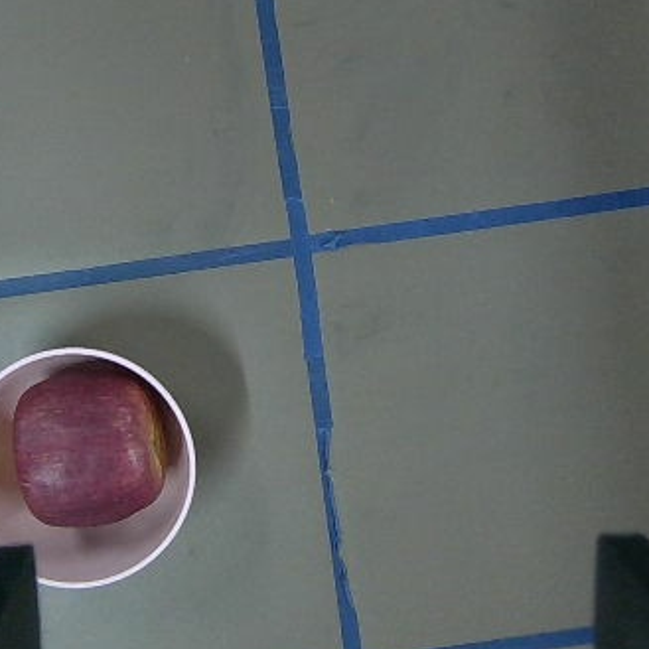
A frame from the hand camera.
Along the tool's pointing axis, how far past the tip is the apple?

27.1 cm

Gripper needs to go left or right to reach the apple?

Left

